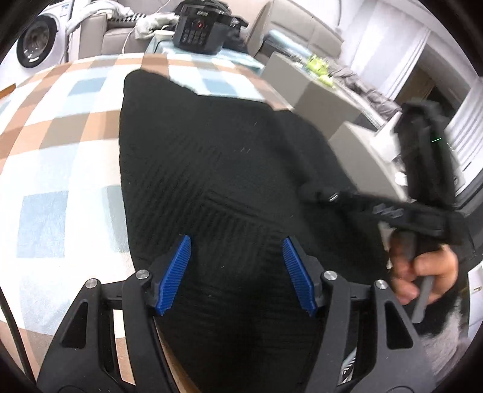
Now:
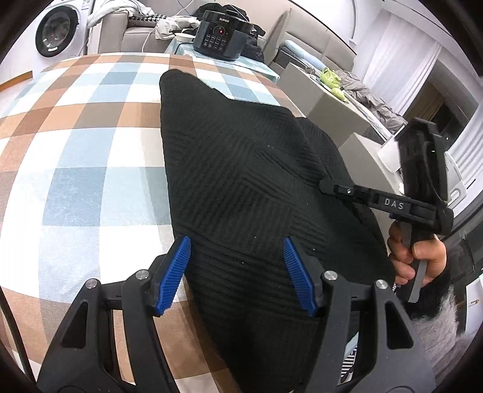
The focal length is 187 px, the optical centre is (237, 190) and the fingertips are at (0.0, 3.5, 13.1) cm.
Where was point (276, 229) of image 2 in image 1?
[257, 249]
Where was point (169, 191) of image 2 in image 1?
[126, 218]
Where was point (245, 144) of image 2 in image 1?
[216, 148]
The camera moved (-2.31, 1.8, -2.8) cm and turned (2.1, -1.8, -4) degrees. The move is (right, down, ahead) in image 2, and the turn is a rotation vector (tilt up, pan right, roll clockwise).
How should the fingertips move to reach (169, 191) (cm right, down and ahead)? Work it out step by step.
Match in image 1: (126, 218)
Lens distortion: too large to triangulate
Depth ≈ 15.2 cm
Right of the camera ≈ -5.8 cm
Down from the camera ≈ 0.1 cm
Offset = (right, down, depth) - fingertips = (-5.8, 0.1, 15.2) - (0.0, 3.5, 13.1) = (-5.8, -3.4, 2.1) cm
Between the fingers? no
